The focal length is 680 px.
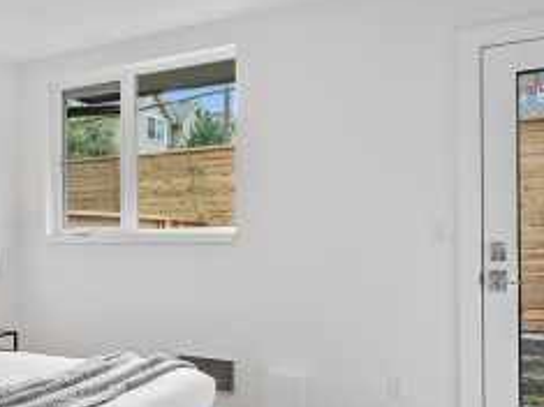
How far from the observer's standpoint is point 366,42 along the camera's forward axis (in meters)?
3.97

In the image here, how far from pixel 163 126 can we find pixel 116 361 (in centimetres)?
206

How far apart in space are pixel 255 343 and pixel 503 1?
222 cm

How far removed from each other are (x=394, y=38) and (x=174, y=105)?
1.46 m

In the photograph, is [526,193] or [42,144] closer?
[526,193]

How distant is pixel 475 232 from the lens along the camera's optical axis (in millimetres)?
3717

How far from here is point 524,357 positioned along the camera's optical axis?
364 cm

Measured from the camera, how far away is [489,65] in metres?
3.73

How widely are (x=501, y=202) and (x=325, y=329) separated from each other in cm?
111

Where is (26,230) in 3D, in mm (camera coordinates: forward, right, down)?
(4860, -1826, 195)

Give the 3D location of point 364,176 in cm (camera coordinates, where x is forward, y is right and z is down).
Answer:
(396, 47, -14)

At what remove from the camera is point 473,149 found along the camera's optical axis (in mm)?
3728

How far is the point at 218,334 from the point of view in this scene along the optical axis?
14.0ft

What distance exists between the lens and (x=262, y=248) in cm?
417

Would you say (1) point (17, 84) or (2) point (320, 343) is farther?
(1) point (17, 84)

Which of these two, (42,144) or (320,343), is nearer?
(320,343)

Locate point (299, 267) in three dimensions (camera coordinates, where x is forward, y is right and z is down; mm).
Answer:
(4076, 138, 371)

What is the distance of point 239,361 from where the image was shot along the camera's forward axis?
13.8 ft

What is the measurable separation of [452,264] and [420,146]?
2.06 feet

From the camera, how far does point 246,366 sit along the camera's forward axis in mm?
4202

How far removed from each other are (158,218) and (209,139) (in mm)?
632
